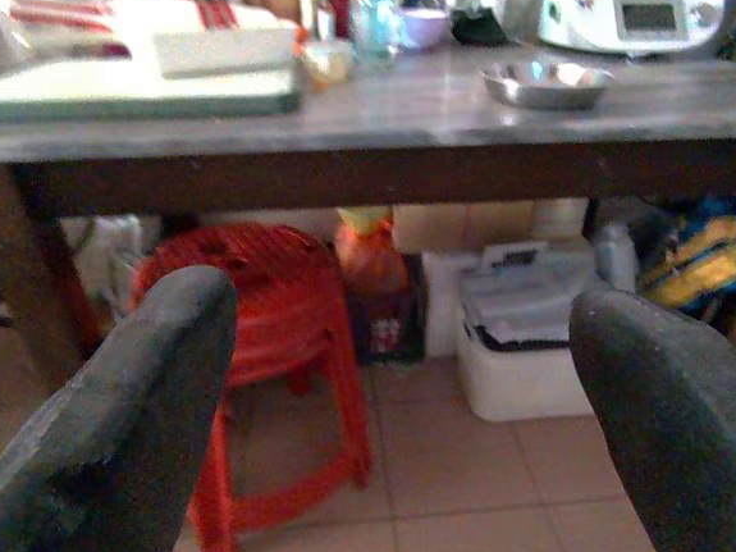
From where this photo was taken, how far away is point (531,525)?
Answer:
Its depth is about 89.4 cm.
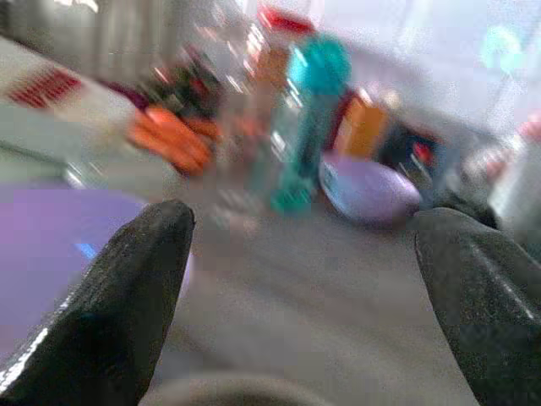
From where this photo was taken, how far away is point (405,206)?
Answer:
Its depth is about 43.3 cm.
